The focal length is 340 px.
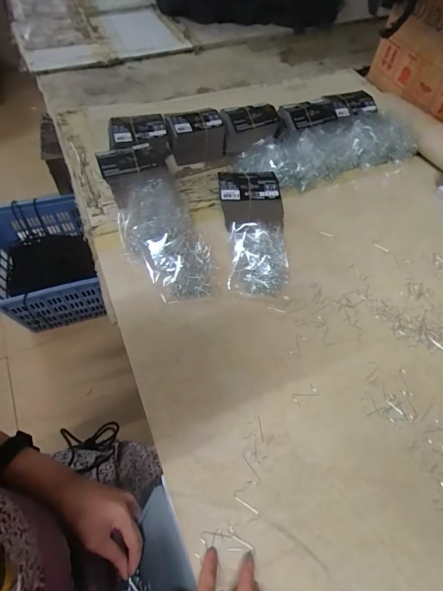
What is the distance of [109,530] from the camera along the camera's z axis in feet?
1.297

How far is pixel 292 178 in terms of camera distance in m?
0.635

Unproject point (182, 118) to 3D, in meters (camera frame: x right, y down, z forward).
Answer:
(-0.072, -0.327, 0.632)

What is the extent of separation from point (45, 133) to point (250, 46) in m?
0.696

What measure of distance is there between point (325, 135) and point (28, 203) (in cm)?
100.1

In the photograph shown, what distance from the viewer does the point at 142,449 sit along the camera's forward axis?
605 mm

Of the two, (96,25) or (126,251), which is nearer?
(126,251)

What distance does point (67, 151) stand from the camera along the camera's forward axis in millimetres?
698

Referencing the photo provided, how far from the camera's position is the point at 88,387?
3.683 ft

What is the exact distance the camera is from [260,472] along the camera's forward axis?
40.0 cm

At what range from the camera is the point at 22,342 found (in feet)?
3.894

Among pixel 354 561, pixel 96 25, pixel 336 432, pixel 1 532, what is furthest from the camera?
pixel 96 25

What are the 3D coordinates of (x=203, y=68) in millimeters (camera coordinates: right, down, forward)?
(-47, -594, 897)

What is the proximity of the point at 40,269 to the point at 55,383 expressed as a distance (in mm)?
440

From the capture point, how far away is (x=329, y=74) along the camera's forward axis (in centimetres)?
88.6

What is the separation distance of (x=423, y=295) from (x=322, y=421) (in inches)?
10.71

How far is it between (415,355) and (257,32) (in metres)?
1.018

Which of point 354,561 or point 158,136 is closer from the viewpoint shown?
point 354,561

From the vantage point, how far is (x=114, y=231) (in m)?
0.579

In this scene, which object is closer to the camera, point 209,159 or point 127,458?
point 127,458

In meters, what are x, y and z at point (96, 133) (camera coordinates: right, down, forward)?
(-0.266, -0.344, 0.728)

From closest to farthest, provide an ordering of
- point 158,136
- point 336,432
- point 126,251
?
point 336,432 → point 126,251 → point 158,136

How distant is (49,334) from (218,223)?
0.894 meters
